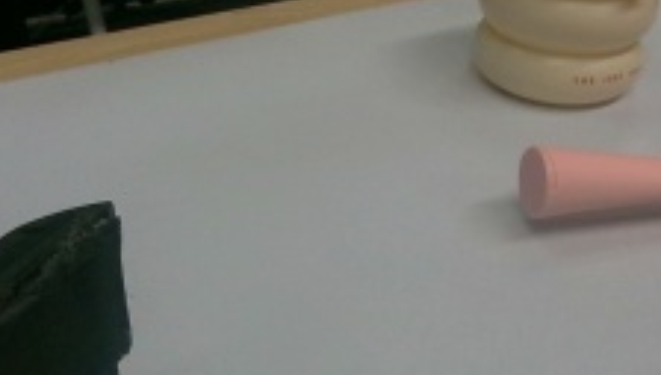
1. How far apart are the point at (169, 69) and the point at (438, 187) in real space, point to point? [cm] Return JSON.
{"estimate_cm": 20.3}
2. Given the point at (379, 175) and the point at (364, 48), return the one closer to the camera. Return JSON.
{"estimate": "point at (379, 175)"}
3. From the point at (364, 48), how far is the point at (228, 202)? [cm] Return JSON.
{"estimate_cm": 18.5}
4. Estimate the camera's range to the point at (169, 69). [cm] Return JSON.
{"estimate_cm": 41.6}
5. What is the true 3D distance from the point at (13, 208) to the point at (30, 184)? [cm] Return JSON.
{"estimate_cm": 1.9}
